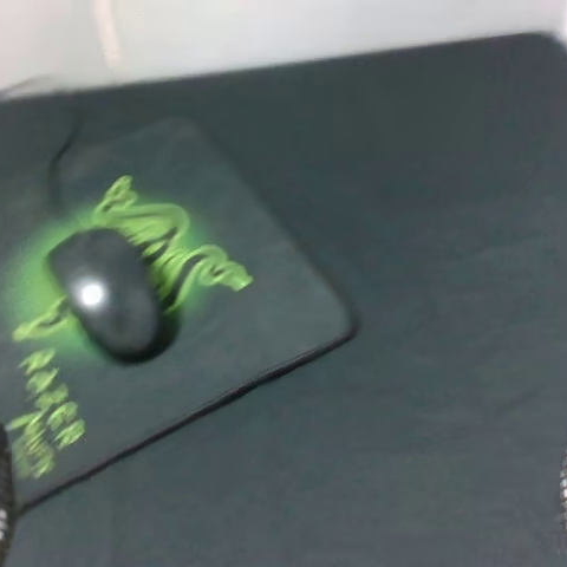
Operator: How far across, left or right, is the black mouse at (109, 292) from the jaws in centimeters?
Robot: left by 8
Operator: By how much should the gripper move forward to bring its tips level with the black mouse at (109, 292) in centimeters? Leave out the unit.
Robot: 31
